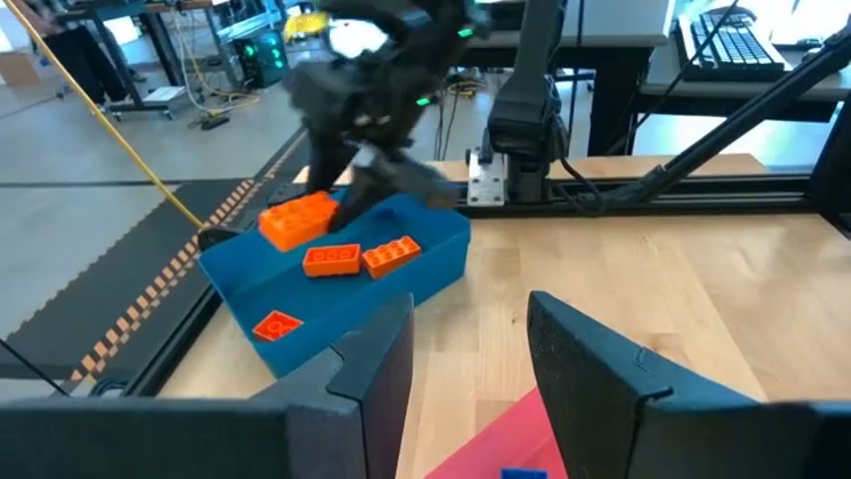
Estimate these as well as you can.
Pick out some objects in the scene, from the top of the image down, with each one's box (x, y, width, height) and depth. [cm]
- black keyboard: [677, 13, 114, 69]; 78.3 cm
- blue plastic bin: [199, 194, 272, 184]; 50.7 cm
- red sheet: [427, 389, 141, 90]; 30.8 cm

